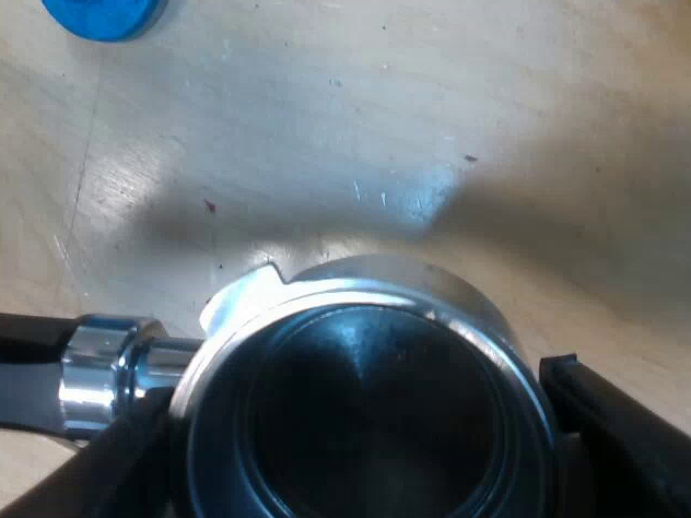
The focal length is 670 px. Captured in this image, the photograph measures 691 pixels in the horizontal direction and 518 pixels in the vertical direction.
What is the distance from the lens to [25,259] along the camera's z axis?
287mm

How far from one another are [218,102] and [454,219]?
0.323 ft

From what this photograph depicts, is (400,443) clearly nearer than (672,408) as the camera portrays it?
Yes

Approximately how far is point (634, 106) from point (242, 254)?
14.8 cm

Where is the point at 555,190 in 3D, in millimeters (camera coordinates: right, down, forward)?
(71, -23, 225)

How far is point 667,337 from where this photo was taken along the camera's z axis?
22.3 cm

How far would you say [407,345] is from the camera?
0.375 ft

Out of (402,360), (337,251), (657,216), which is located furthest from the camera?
(337,251)

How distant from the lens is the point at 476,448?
0.115m

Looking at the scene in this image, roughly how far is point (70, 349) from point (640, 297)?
17.7 centimetres

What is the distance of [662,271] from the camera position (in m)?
0.221

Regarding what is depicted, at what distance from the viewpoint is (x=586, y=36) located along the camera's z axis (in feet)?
0.706

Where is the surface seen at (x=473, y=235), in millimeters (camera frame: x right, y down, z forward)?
(45, -8, 235)

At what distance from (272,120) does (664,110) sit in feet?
0.435

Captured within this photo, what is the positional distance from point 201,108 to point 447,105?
93 mm

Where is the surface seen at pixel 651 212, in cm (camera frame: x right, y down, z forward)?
(10.0, -1.5, 21.9)

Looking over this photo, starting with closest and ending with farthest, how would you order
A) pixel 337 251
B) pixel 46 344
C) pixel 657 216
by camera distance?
1. pixel 46 344
2. pixel 657 216
3. pixel 337 251

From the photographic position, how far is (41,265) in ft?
0.936

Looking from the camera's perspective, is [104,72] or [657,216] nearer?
[657,216]

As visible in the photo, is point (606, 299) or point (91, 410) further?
point (606, 299)

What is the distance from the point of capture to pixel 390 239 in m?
0.243

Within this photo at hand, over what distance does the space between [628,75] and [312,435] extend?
6.41 inches

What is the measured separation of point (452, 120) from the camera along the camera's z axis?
23.1 cm
